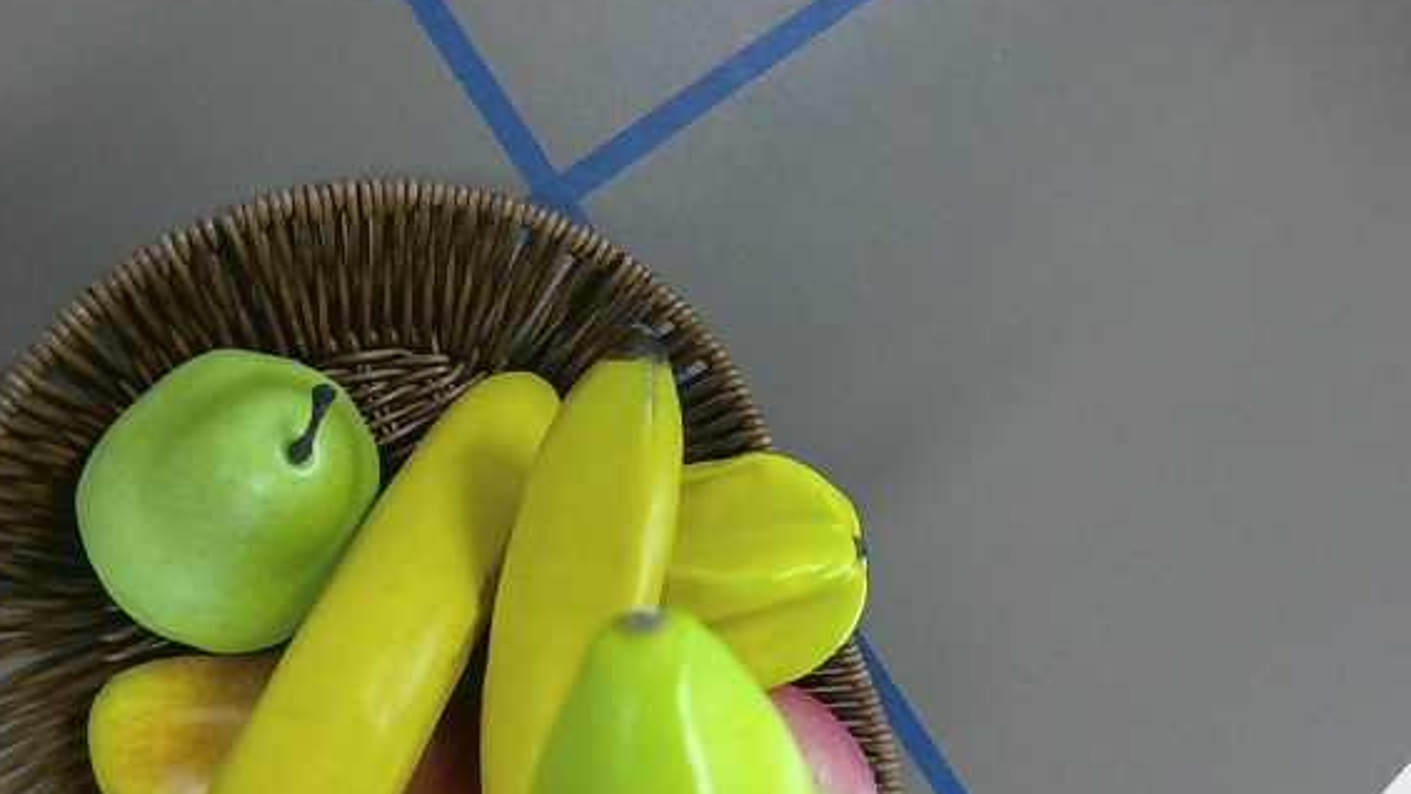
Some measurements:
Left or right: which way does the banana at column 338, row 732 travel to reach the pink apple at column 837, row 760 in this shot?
right
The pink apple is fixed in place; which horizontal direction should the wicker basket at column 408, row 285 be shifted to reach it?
right
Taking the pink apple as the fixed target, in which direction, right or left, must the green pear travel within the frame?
right
